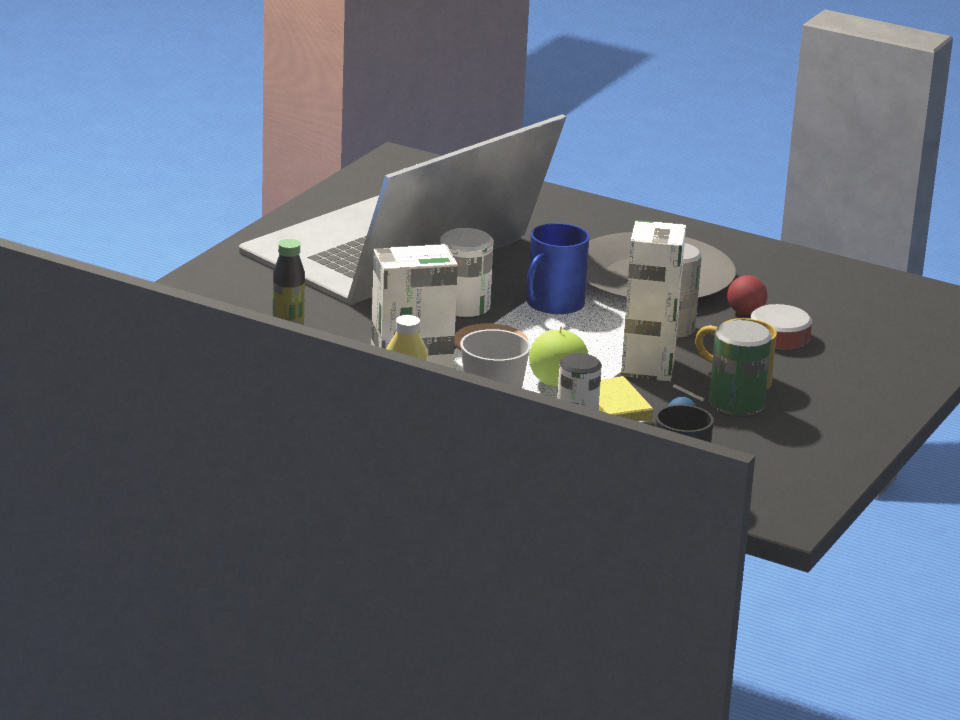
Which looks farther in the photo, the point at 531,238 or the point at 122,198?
the point at 122,198

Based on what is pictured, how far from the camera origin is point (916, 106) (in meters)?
4.674

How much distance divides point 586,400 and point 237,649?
541 mm

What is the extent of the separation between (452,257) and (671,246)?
29.0 centimetres

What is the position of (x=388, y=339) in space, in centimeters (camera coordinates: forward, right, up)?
(358.7, -12.2, 2.7)

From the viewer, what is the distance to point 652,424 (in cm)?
334.7

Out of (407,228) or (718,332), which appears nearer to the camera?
(718,332)

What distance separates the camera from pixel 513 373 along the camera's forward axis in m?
3.452

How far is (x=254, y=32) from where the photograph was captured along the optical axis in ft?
23.464

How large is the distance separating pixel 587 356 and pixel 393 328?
1.036 ft

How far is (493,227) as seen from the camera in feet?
12.979

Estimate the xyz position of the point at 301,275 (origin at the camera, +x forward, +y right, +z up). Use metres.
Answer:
(3.659, -0.242, 0.115)

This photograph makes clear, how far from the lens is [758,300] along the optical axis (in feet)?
12.485

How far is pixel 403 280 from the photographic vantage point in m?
3.554

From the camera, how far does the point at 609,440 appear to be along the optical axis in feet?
9.843

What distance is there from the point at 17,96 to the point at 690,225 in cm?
296.8
